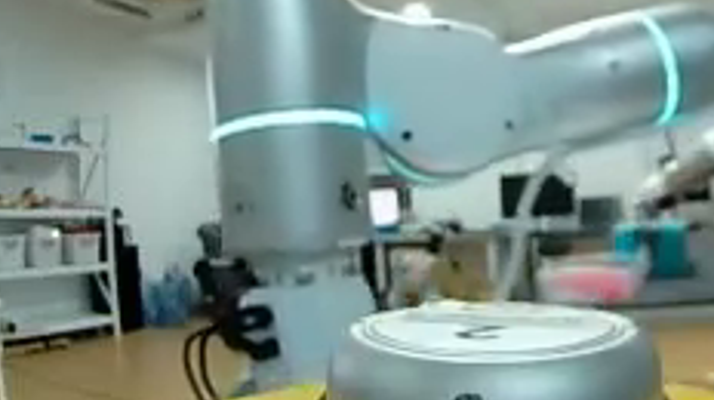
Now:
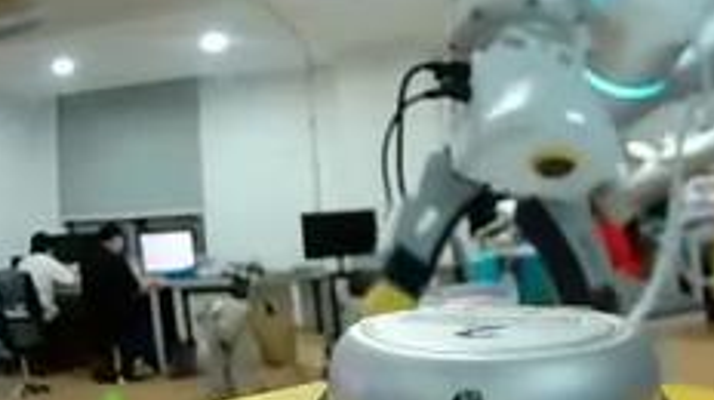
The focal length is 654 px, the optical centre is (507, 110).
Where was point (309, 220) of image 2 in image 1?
[507, 181]
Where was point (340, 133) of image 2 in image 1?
hidden
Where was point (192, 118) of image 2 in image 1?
hidden
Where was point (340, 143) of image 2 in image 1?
hidden
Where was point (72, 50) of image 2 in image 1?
hidden
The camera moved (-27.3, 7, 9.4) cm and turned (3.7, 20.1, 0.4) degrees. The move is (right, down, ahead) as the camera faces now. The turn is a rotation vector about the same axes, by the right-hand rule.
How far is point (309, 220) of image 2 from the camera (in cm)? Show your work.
In image 1: (507, 181)
Lens distortion: too large to triangulate
Depth by eye ~ 446.6 cm
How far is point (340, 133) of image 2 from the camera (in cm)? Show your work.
In image 1: hidden, so can't triangulate
Depth by eye ~ 482.4 cm
